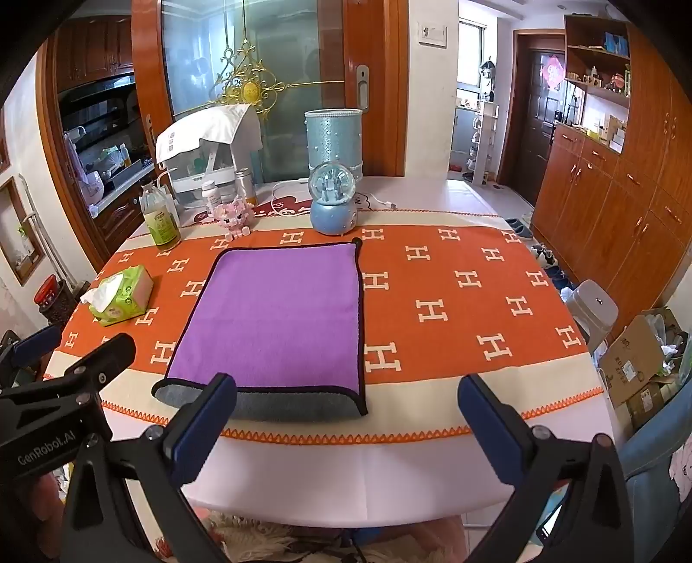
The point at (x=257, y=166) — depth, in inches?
I'd say 31 in.
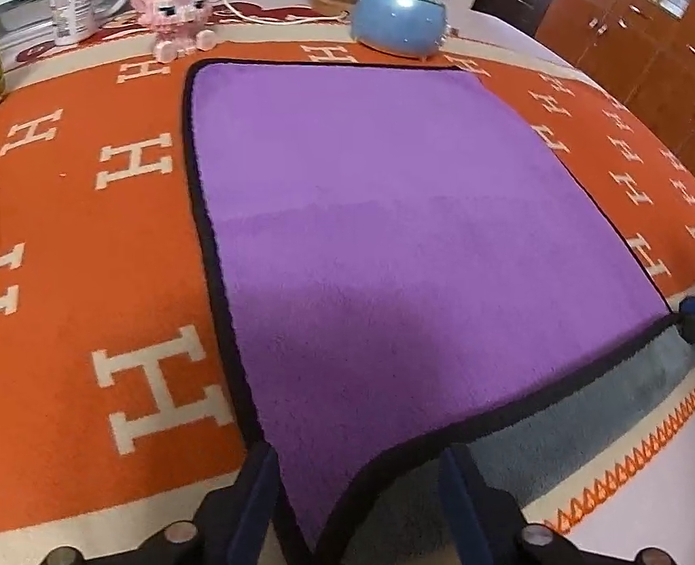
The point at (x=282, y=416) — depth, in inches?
I'd say 6 in.
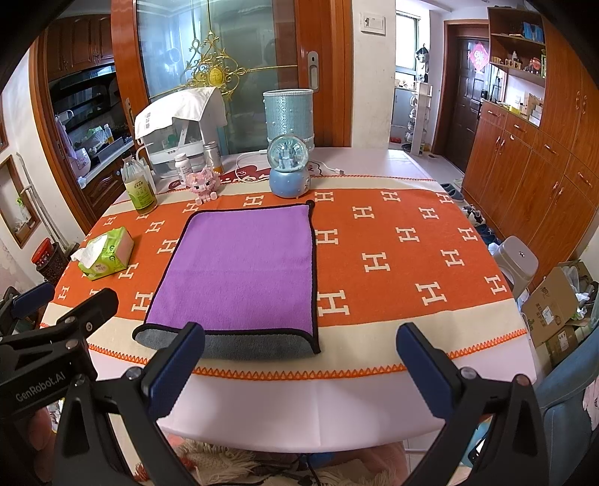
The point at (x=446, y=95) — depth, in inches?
I'd say 80 in.
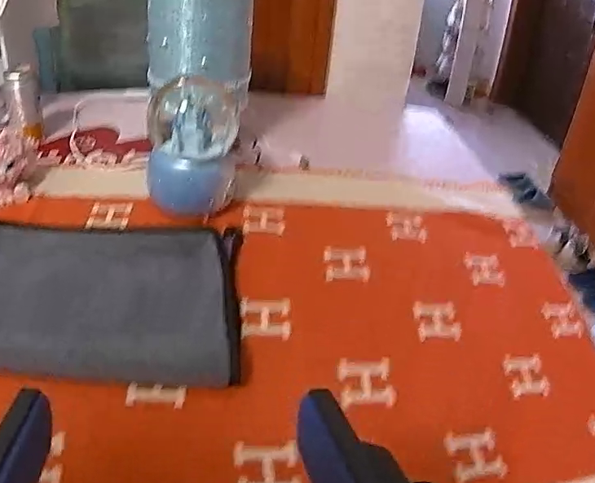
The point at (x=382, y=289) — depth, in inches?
I'd say 20 in.
